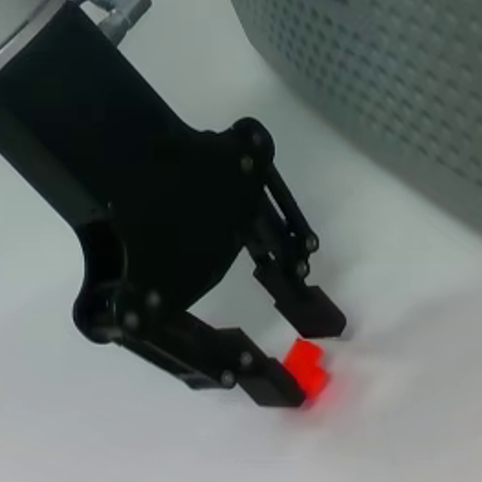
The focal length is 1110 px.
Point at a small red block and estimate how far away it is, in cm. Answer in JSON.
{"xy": [308, 371], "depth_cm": 37.1}
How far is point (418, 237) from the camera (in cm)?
41.4
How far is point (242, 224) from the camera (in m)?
0.338
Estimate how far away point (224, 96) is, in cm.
54.3
